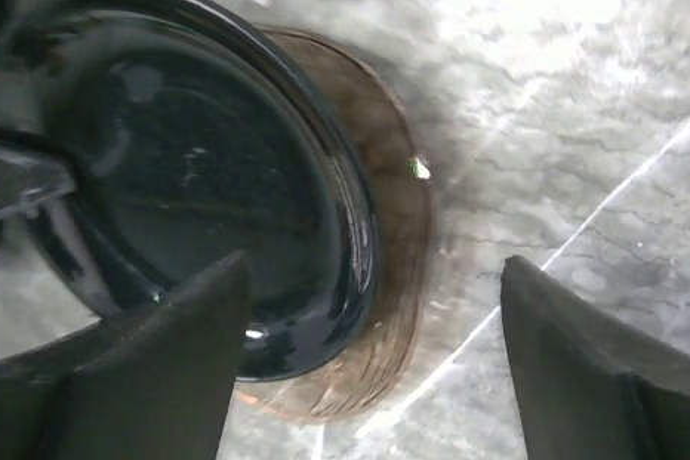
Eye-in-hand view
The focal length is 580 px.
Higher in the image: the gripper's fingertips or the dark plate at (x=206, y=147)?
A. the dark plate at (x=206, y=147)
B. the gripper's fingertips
A
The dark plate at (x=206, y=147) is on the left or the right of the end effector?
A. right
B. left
B
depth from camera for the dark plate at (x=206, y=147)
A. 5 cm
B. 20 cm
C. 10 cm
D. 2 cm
B
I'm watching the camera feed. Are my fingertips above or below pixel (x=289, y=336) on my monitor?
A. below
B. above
B
